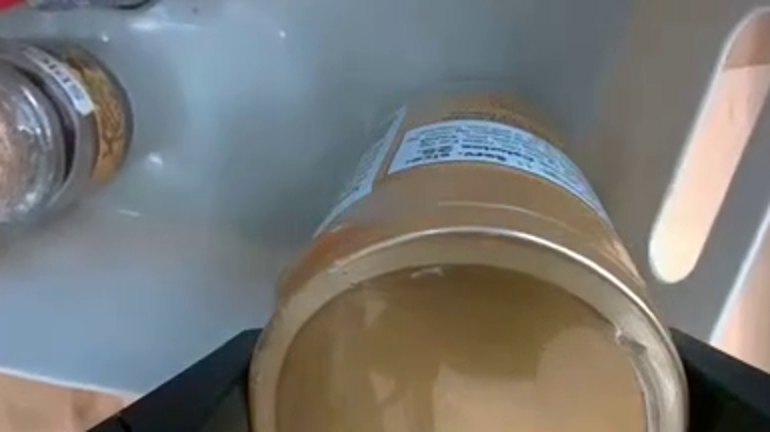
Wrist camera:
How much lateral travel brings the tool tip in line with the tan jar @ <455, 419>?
left: 0.3 cm
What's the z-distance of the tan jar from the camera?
~8.7 cm
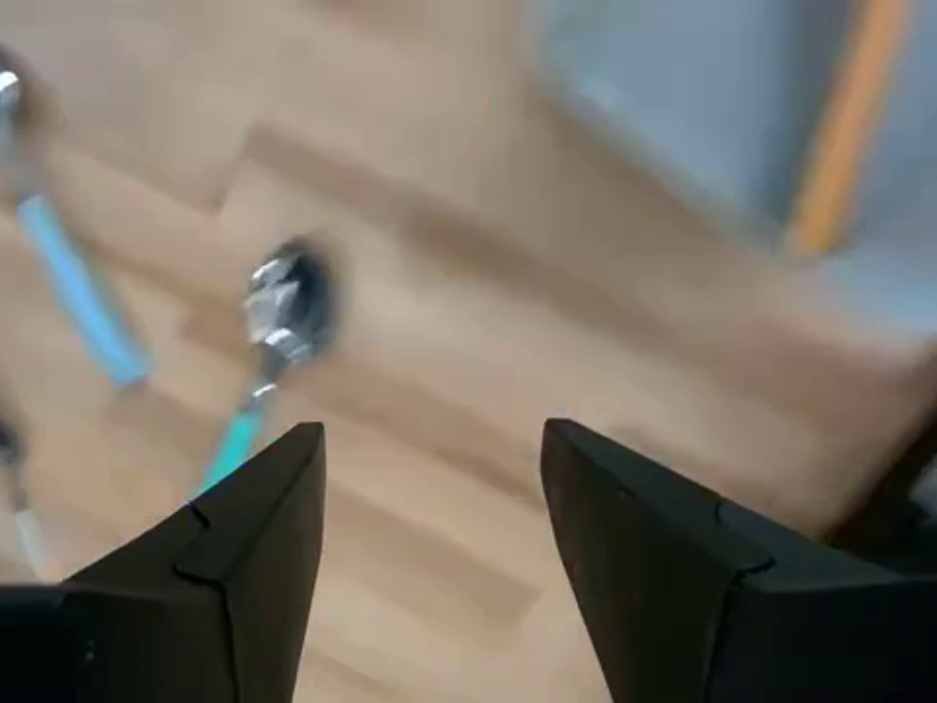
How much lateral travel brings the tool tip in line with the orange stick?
right: 12.9 cm
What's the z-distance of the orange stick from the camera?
~19.1 cm
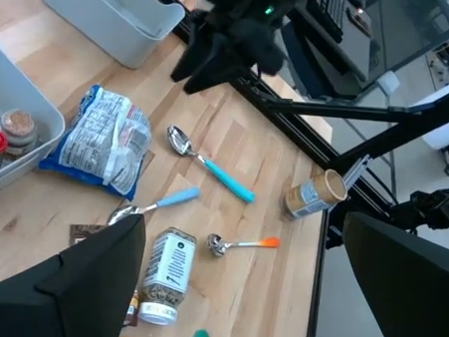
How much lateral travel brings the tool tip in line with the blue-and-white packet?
left: 15.1 cm
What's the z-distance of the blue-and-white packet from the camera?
~39.9 cm
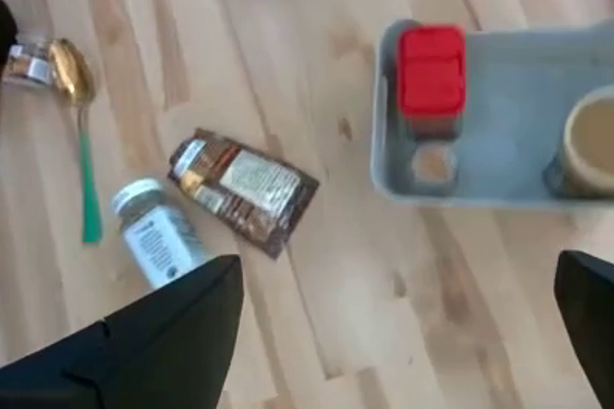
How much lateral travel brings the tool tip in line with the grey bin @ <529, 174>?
right: 12.5 cm
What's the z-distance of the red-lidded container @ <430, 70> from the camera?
~35.4 cm
